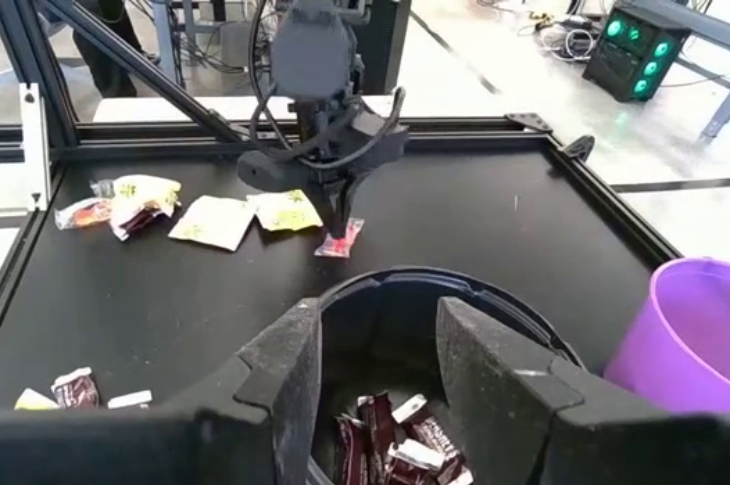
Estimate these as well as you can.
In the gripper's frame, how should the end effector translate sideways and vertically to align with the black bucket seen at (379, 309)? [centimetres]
2.1 centimetres to the right, 10.0 centimetres down
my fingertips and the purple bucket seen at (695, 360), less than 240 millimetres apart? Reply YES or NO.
NO
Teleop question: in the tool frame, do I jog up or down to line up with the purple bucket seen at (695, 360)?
down
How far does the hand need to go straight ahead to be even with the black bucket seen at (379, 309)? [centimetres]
19.2 centimetres
